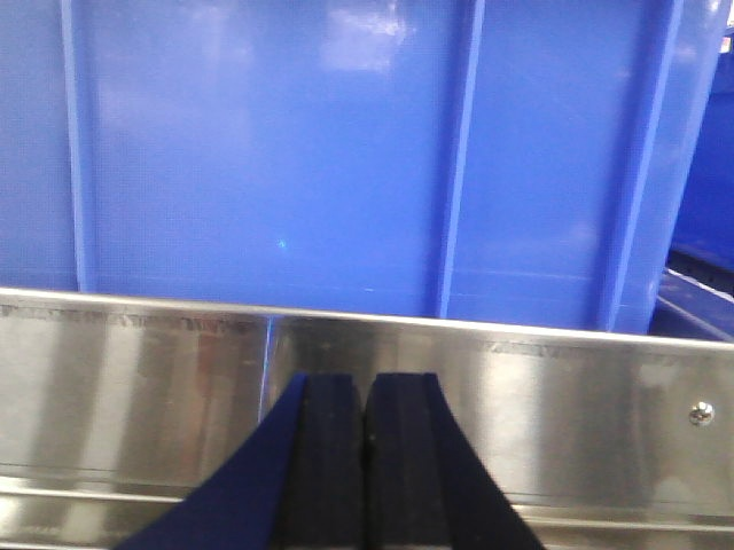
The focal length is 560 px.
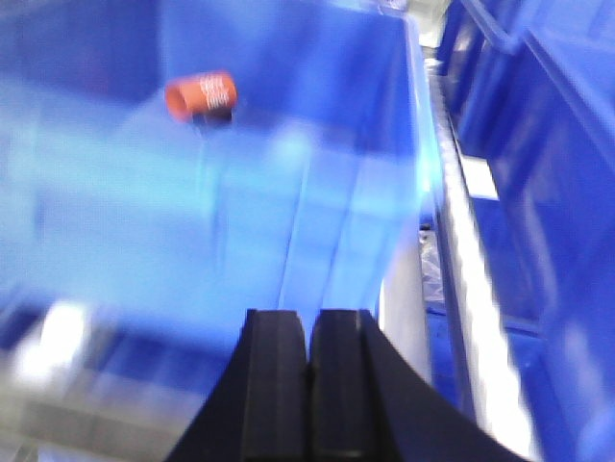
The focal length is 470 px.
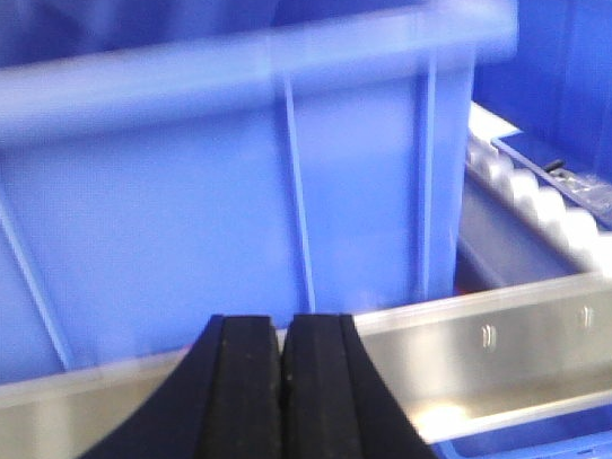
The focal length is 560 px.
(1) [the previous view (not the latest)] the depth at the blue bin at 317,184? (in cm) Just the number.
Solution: 24.6
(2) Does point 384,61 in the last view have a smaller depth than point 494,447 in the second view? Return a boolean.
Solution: false
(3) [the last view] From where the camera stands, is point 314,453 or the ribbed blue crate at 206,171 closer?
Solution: point 314,453
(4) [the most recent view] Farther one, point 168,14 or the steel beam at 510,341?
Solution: point 168,14
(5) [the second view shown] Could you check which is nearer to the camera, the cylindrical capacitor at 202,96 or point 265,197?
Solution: point 265,197
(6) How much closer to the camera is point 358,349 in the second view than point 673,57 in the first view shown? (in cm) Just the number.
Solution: 10.8
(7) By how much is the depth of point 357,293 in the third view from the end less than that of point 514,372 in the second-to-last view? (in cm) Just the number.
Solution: 15.2
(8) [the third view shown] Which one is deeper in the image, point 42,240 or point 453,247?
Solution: point 453,247
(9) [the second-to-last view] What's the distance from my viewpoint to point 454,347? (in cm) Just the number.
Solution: 41.2
